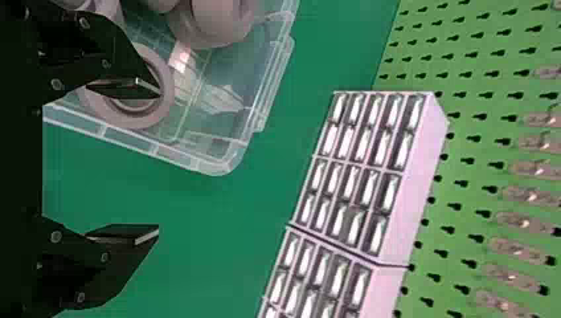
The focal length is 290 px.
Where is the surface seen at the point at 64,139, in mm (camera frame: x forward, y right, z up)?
(340, -262, 26)

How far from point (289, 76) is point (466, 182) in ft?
1.408

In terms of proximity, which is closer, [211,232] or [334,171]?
[211,232]

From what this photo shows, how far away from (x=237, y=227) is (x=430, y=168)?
0.419 meters

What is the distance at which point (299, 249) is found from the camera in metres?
0.605

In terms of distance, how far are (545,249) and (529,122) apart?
0.235m

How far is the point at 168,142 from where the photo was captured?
0.420 metres

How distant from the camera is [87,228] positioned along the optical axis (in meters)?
0.373

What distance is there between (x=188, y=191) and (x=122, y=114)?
176 millimetres

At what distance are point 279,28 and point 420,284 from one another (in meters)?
0.554

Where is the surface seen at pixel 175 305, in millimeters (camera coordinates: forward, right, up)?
(484, -182, -245)

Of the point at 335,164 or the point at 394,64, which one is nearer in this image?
the point at 335,164

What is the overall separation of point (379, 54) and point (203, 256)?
68.7 centimetres

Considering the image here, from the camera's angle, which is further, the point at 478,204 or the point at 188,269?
the point at 478,204

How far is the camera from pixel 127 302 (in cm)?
42.5

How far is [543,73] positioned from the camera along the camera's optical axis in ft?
1.810

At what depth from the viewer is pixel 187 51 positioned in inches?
16.47

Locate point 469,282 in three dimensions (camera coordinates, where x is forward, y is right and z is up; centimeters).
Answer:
(53.1, 35.2, -22.8)

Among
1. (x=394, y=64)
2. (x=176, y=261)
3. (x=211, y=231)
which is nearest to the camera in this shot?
(x=176, y=261)

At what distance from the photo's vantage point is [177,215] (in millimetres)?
460

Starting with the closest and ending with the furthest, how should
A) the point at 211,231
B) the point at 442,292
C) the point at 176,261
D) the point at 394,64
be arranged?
the point at 176,261 < the point at 211,231 < the point at 442,292 < the point at 394,64

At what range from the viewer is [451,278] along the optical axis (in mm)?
549

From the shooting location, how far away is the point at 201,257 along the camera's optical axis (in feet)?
1.660
